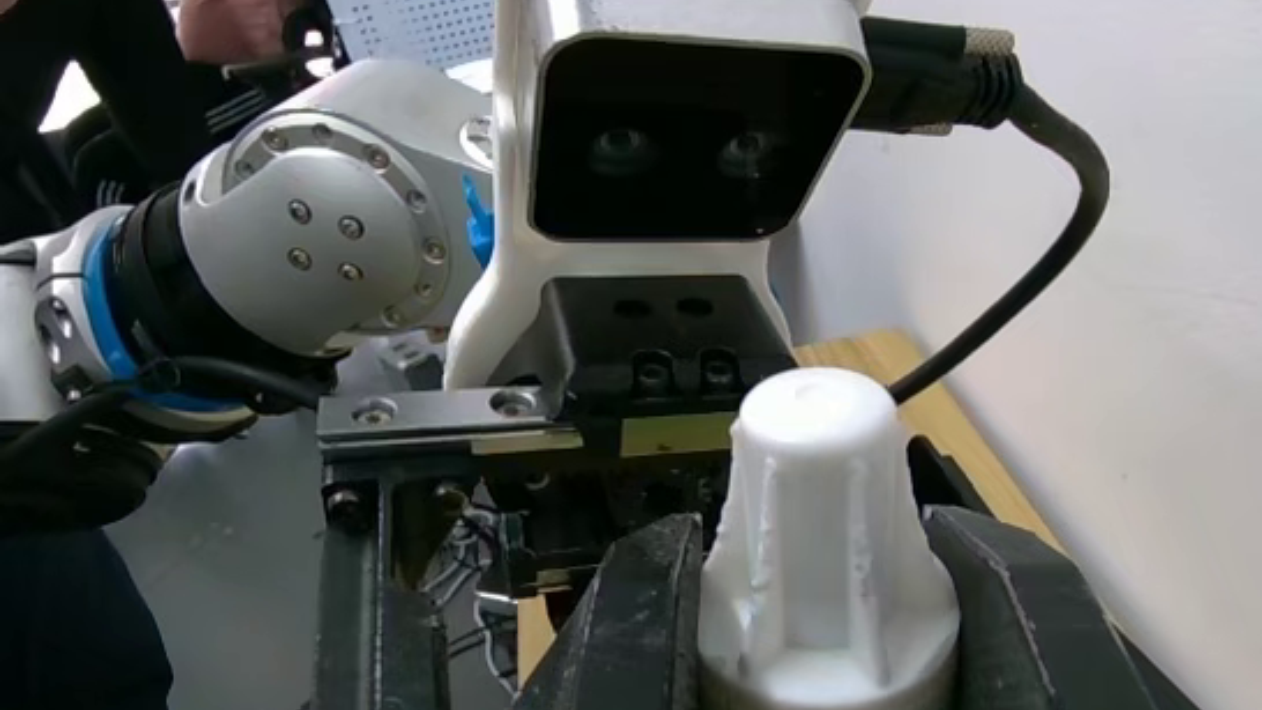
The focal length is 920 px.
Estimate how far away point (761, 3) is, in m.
0.106
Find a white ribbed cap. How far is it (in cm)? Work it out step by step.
Position in the image: (819, 590)
Endpoints: (702, 599), (960, 614)
Size in the image = √((960 − 702)² + (614 − 599)²) = 258 px
Actual size ≈ 2.4 cm
Distance from the camera = focal length × actual size / size in the image = 920 × 2.4 / 258 = 8.6 cm
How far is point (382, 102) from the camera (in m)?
0.205
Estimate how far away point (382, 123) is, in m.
0.202
